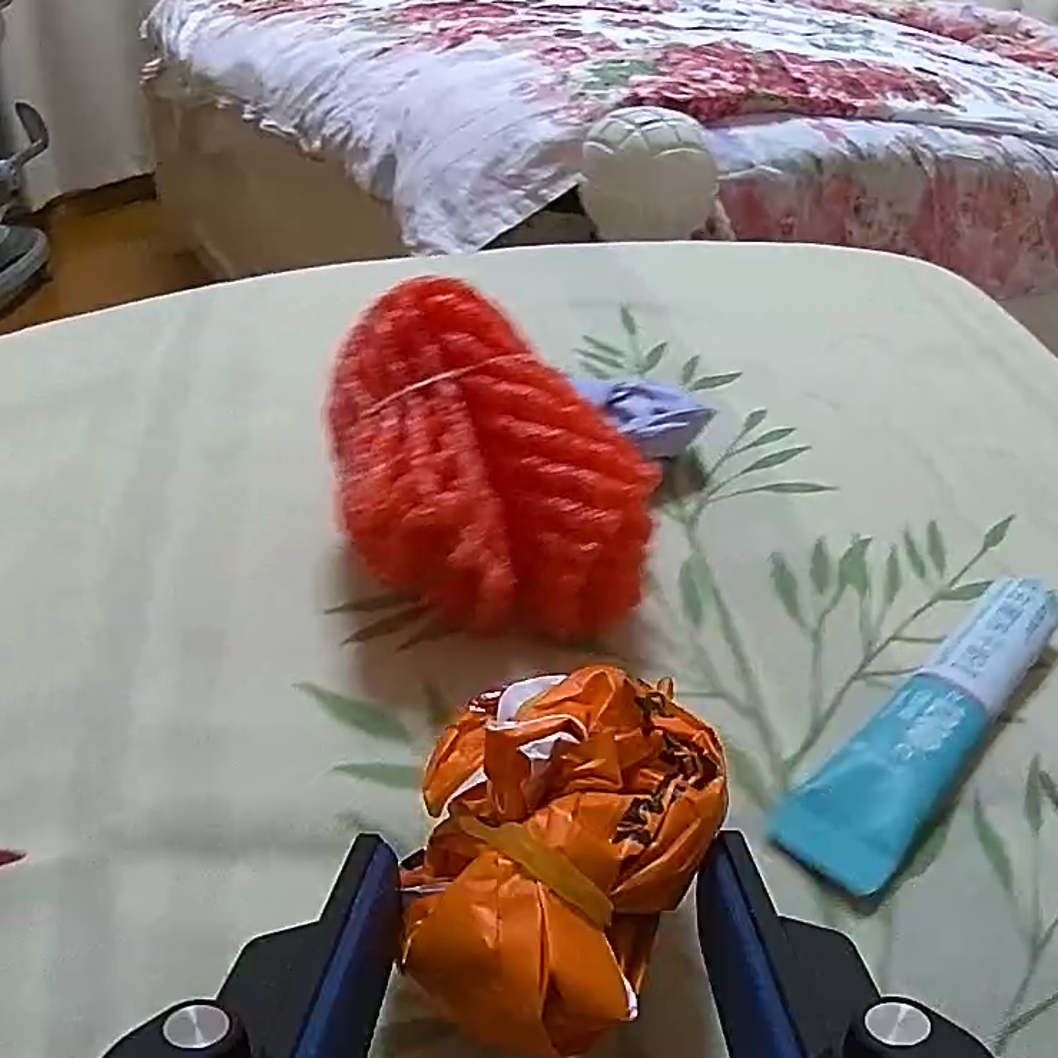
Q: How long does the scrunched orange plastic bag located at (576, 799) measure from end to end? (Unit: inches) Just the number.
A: 2.0
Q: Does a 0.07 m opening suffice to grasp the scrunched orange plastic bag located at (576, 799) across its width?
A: Yep.
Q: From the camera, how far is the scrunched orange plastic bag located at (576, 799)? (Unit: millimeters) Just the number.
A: 108
